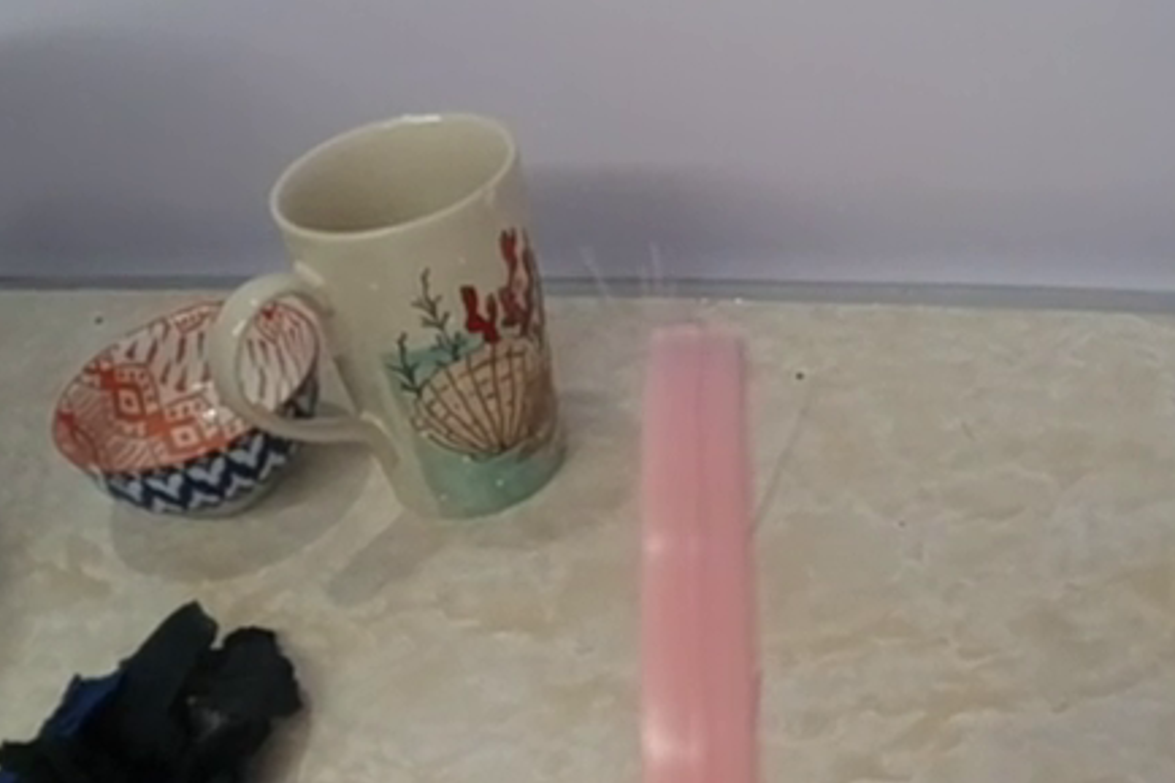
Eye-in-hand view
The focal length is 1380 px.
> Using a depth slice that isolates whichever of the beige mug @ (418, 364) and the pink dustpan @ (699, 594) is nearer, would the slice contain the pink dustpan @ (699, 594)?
Yes
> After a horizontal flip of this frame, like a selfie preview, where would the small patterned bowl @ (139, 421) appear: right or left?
Right
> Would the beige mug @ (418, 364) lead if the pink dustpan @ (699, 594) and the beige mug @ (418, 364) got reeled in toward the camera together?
No
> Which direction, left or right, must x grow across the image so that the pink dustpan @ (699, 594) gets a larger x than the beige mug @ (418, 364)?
Right
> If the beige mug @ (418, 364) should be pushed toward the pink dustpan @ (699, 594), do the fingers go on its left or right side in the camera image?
Left
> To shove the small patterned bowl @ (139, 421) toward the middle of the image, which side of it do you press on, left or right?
Left
